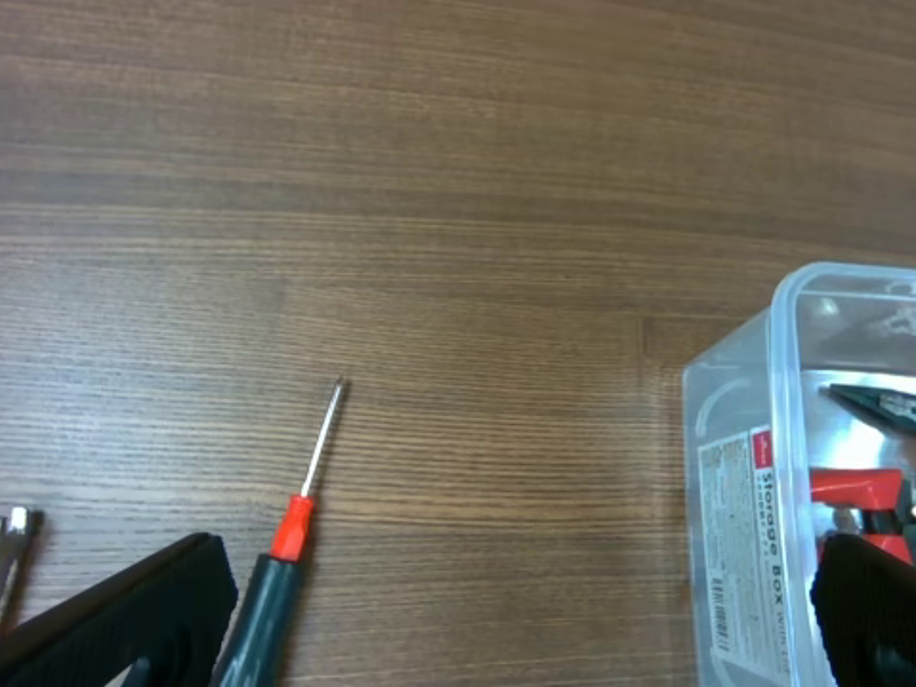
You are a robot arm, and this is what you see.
(1) Sorting the small metal wrench at (6, 533) and the black-and-red screwdriver at (249, 659) by pixel x in descending order, which comes first, the small metal wrench at (6, 533) or the black-and-red screwdriver at (249, 659)?
Solution: The black-and-red screwdriver
(2) Should the camera pan right to bring the black-and-red screwdriver at (249, 659) to the centre of the shot?
Solution: No
(3) A puck slides from the small metal wrench at (6, 533) horizontally toward the right border of the image. Will it go over the image's central vertical line?
Solution: Yes
